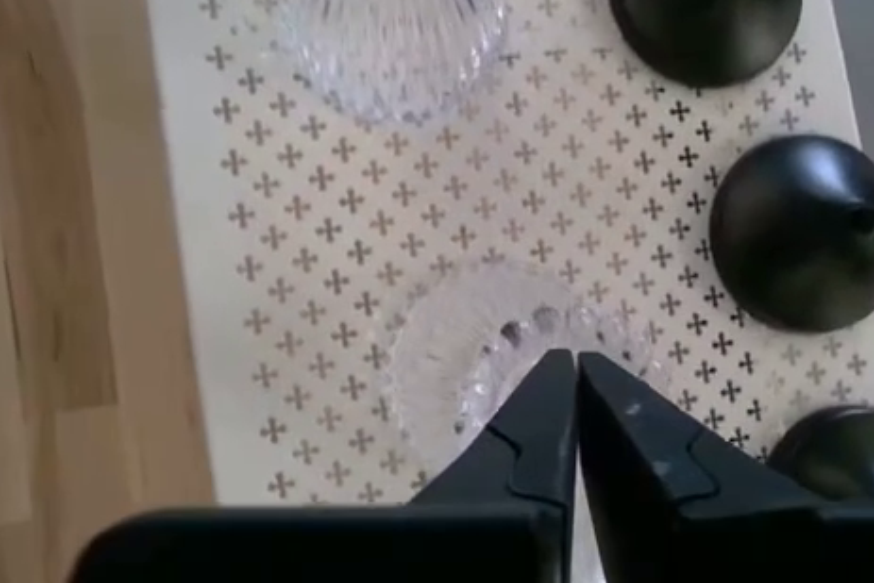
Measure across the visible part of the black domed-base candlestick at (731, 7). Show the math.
Actual span ~ 6.1 cm
Opposite edges: (612, 7), (801, 7)
Apparent span = 801 - 612 = 189 px
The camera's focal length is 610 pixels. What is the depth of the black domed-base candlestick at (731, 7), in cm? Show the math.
Distance = focal length * actual span / apparent span = 610 * 6.1 / 189 = 19.7 cm
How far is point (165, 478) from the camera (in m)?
0.310
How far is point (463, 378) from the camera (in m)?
0.184
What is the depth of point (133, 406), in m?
0.310
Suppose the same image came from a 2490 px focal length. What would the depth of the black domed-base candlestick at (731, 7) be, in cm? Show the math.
Distance = focal length * actual span / apparent span = 2490 * 6.1 / 189 = 80.4 cm
